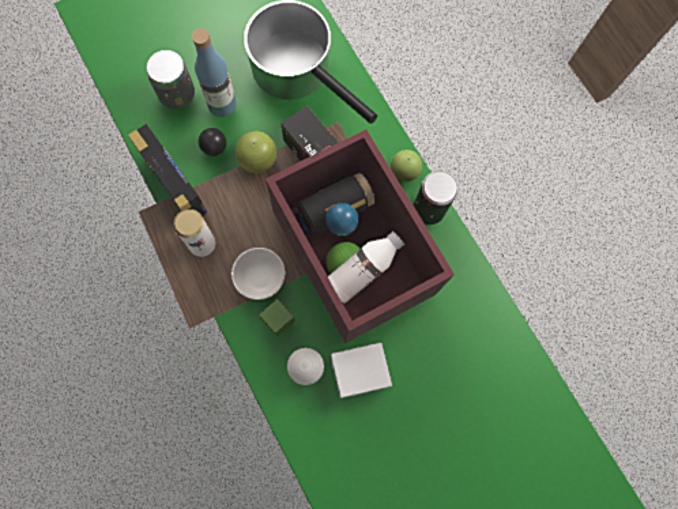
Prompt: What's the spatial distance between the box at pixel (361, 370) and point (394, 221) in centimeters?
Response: about 28.7cm

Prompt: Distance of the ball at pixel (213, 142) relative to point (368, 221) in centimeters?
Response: about 34.3cm

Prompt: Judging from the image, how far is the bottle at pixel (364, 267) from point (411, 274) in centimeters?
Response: about 16.7cm

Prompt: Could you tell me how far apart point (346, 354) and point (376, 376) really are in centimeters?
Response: about 6.6cm

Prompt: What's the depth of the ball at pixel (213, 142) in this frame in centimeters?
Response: about 117.8cm

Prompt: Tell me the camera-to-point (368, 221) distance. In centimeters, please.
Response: about 119.7cm

